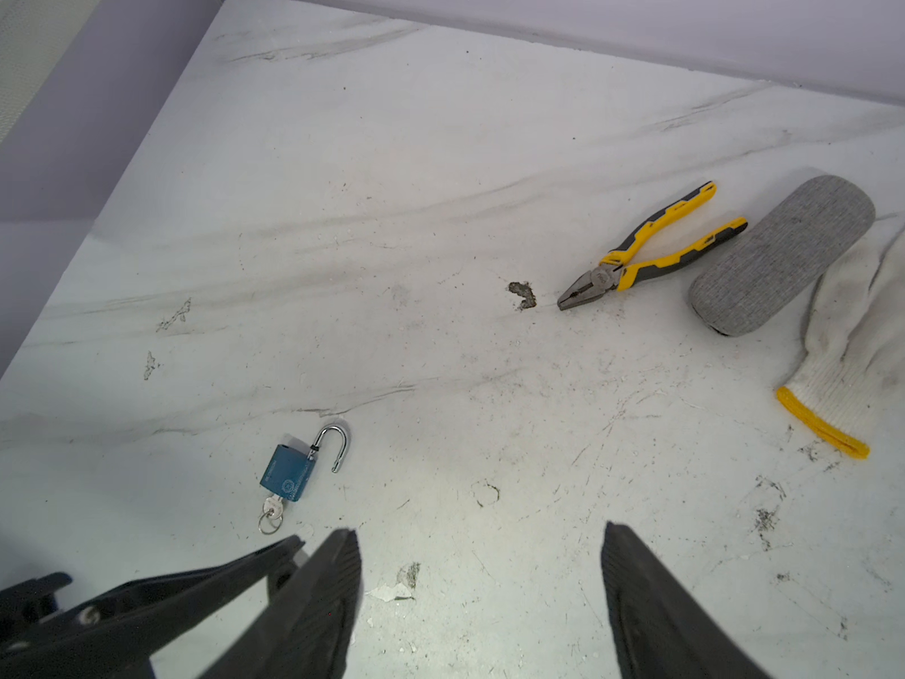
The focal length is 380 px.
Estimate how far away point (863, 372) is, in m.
0.291
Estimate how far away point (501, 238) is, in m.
0.379
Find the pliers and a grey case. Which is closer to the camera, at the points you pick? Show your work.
Pliers: at (612, 276), depth ~ 33.7 cm
Grey case: at (812, 227), depth ~ 30.2 cm
Comparison: 30.2 < 33.7
Closer: grey case
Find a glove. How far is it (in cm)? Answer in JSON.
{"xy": [884, 309], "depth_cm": 29.9}
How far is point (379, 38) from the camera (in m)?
0.469
